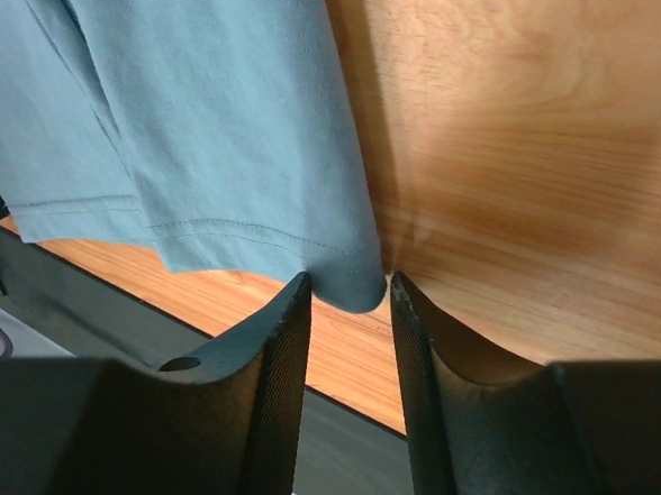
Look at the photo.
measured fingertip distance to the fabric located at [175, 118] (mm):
82
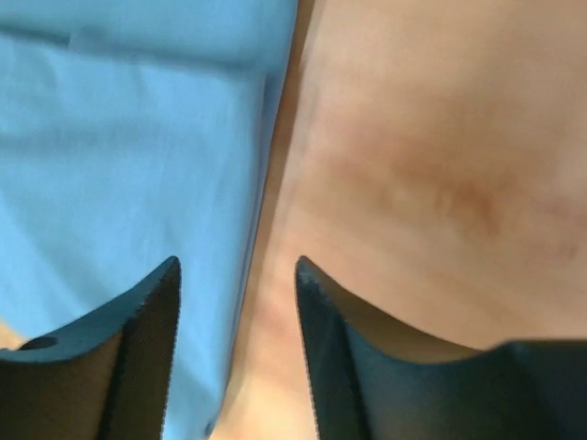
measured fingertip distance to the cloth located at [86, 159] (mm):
112
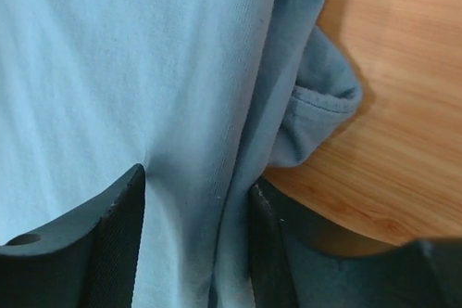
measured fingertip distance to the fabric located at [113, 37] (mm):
70
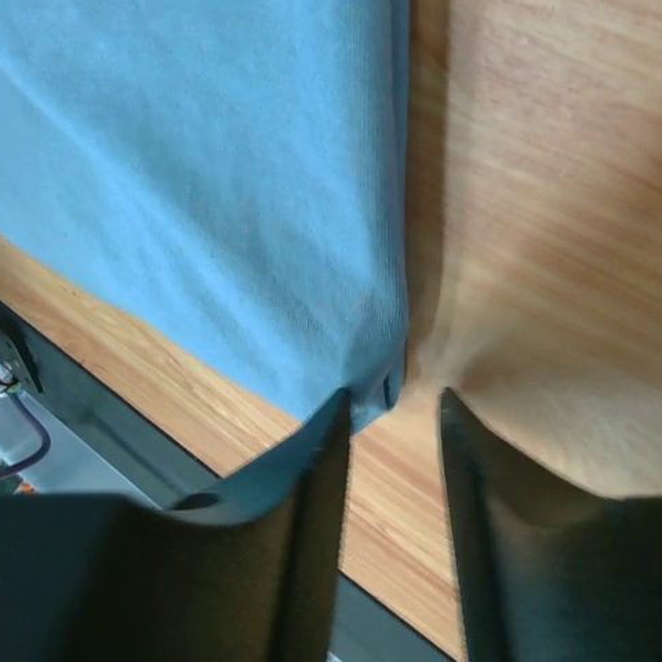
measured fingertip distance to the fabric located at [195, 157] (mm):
88
